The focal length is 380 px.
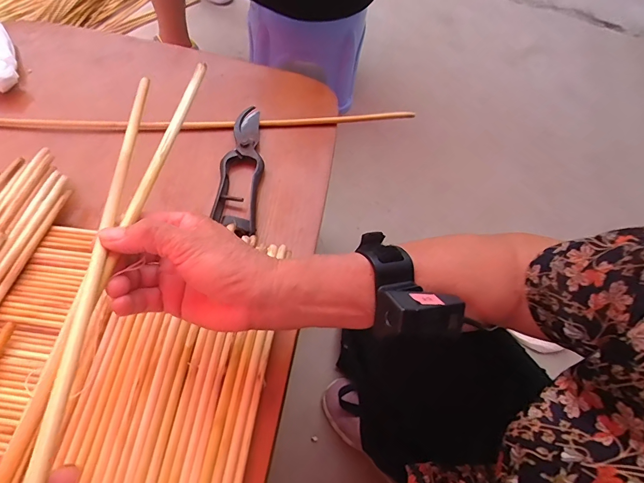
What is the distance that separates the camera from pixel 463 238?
348 mm

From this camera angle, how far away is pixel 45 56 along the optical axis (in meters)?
0.517

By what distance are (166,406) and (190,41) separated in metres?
0.974

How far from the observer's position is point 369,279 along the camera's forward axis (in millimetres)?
296

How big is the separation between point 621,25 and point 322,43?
147.3cm

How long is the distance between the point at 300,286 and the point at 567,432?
19.3 cm

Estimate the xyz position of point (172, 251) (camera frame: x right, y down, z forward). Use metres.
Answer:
(-0.101, 0.006, 0.249)

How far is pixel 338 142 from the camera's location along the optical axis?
103.2cm

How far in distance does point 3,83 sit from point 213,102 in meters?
0.272

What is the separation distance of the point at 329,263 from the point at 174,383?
0.182 m

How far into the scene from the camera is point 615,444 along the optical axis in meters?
0.230

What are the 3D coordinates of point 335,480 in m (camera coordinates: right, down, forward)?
(0.022, 0.412, 0.660)

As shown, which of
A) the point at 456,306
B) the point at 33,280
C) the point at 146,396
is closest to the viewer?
the point at 456,306

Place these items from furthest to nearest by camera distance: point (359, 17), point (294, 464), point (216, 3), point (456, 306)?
point (216, 3) > point (359, 17) > point (294, 464) > point (456, 306)

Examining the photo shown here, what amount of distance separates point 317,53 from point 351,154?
26.7 cm

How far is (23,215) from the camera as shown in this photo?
385 millimetres

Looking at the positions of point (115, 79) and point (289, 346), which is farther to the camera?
point (115, 79)

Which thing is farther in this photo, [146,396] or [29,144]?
[29,144]

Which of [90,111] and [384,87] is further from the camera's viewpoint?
[384,87]

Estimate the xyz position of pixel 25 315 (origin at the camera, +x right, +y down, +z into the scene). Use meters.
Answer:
(-0.291, 0.073, 0.354)

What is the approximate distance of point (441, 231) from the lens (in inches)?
46.44

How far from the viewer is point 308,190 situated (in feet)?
1.571

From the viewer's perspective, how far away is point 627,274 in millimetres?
258
